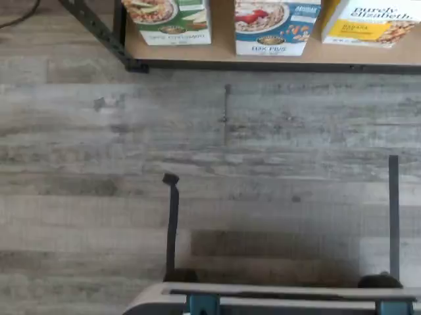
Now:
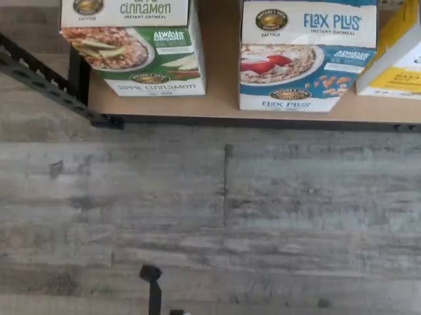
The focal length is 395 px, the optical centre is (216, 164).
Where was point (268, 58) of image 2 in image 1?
[253, 11]
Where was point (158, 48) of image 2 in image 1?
[180, 6]
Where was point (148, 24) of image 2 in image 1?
out of view
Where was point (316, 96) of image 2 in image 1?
[289, 41]
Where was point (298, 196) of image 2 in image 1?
[279, 122]
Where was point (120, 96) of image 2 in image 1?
[149, 45]
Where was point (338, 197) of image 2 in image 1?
[309, 123]
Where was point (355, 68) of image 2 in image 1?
[310, 19]
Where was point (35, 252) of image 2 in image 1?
[85, 165]
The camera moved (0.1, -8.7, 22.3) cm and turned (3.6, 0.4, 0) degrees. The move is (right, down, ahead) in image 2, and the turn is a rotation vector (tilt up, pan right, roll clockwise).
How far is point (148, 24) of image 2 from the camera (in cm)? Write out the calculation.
Same point in image 1: out of view, so can't triangulate
Estimated depth ≈ 37.6 cm
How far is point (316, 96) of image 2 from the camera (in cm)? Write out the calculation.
Same point in image 1: (289, 41)
Lens distortion: small
Corrected for the turn = (289, 41) rotated by (-3.6, -0.4, 0) degrees = (285, 68)
Shift in x = 285 - 316 = -31 px
Pixels from centre = 285 - 216 = 69 px
Depth = (focal length * move right - pixels from centre * move ahead) / shift = (395 * 0.1 - 69 * 22.3) / (-31) = (39.5 - 1538.7) / (-31) = -1499.2 / (-31) = 48.4 cm
